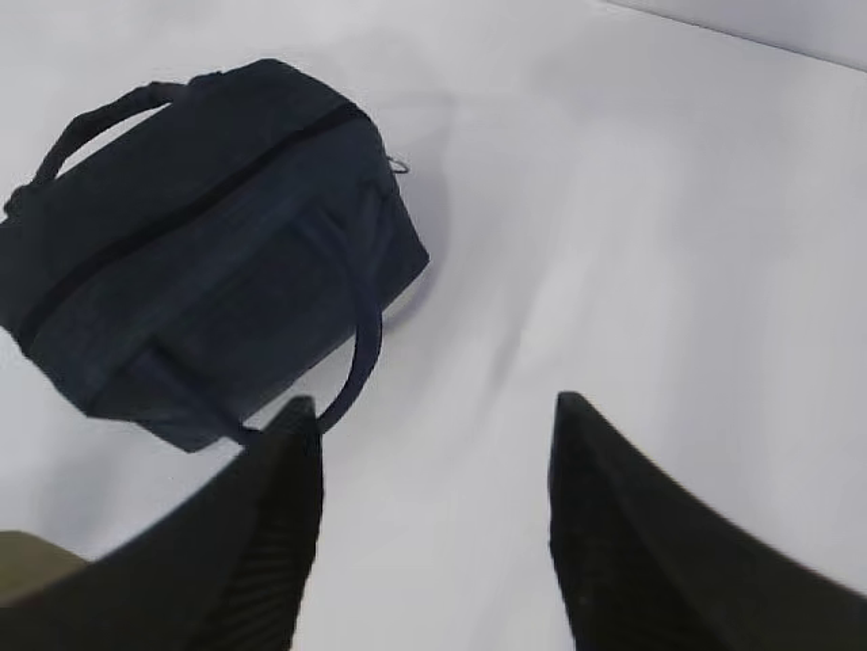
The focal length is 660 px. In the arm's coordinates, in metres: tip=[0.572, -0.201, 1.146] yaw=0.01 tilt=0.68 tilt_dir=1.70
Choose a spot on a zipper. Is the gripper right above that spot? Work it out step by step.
Zipper: at (178, 224)
Going straight down, the gripper lands at: (469, 463)
Offset right in the picture ≈ -0.146 m
Offset up in the picture ≈ 0.121 m
Picture right, in the arm's axes = (cos(yaw), sin(yaw)) = (cos(0.01), sin(0.01)) = (1.000, 0.010)
Picture up, in the arm's axes = (-sin(yaw), cos(yaw)) = (-0.010, 1.000)
Move = offset right × picture right + offset up × picture up = -0.146 × (1.000, 0.010) + 0.121 × (-0.010, 1.000) = (-0.147, 0.120) m
Target = tip + move = (0.572, -0.201) + (-0.147, 0.120) = (0.425, -0.081) m
Length of the move = √((-0.147)² + 0.120²) = 0.190 m
Lined up (within 0.02 m)? 0.190 ≥ 0.02, so no
